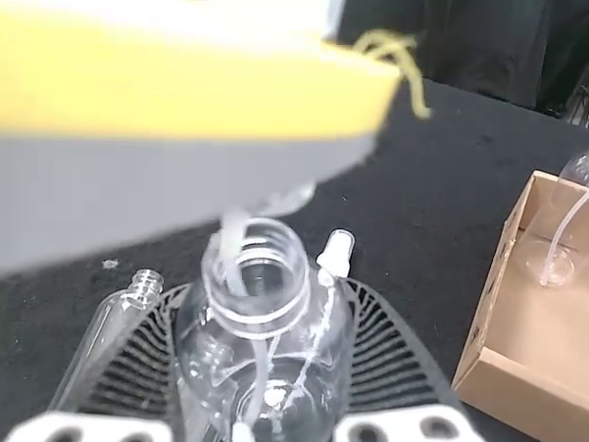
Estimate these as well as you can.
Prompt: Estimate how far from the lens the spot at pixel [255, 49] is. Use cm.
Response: 7.3

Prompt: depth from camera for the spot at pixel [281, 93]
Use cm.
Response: 8.2

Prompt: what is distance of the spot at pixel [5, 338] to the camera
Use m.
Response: 0.268

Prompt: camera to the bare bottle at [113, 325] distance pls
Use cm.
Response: 23.8

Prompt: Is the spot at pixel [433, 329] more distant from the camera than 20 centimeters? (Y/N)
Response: Y.

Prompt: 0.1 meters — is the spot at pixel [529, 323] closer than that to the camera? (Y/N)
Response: N.

